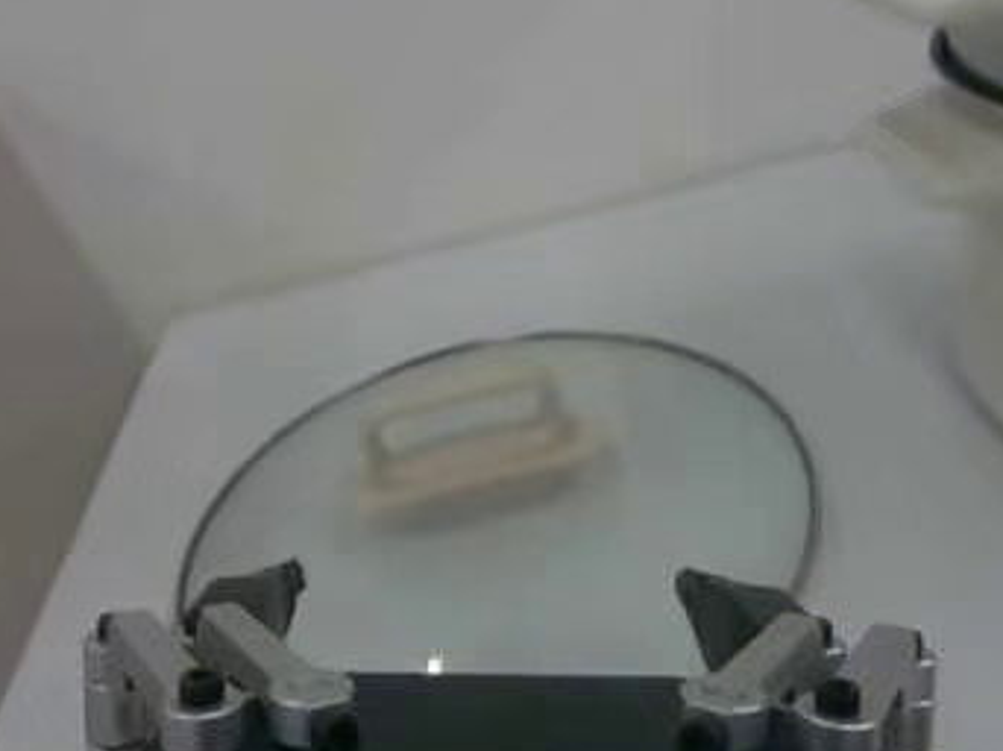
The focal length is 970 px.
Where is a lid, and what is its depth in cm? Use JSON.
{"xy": [494, 494], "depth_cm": 43.1}
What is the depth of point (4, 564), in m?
0.804
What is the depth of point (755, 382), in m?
0.459
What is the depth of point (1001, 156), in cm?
30.5
